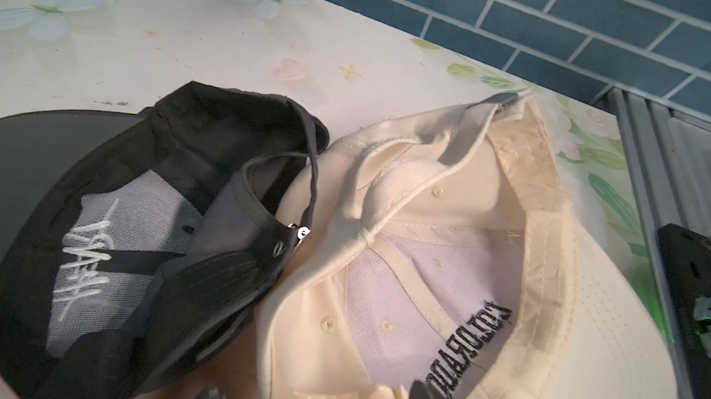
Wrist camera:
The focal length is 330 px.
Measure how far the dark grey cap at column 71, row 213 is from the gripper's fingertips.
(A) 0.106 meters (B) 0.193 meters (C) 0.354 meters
B

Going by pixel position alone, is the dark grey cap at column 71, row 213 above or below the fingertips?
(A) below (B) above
B

